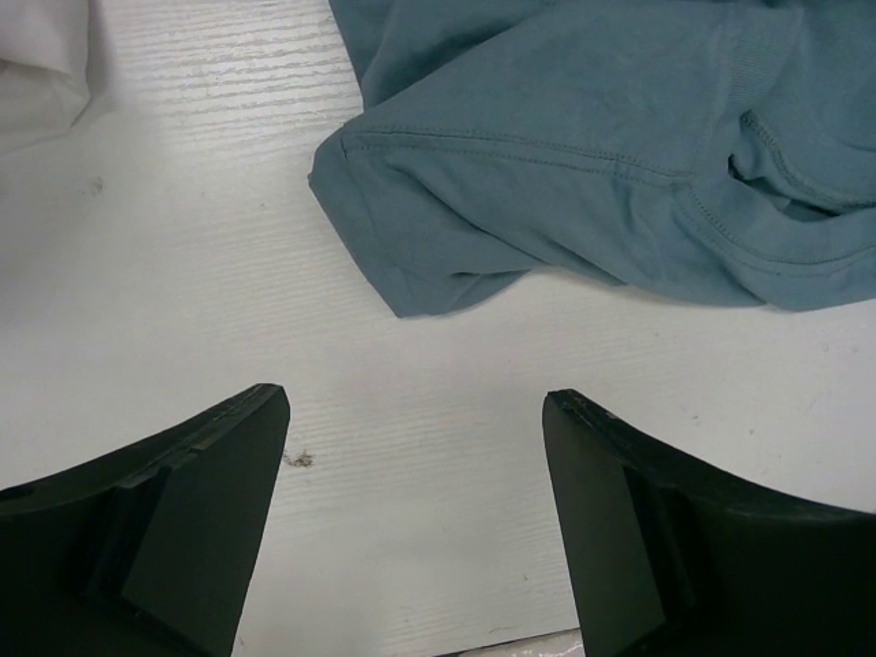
Q: Checking alignment with the dark green garment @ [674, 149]: does the arm go left or right?
A: The dark green garment? right.
Q: Is the gripper going to be short of the dark green garment even after moving 24 cm in the direction it points?
A: No.
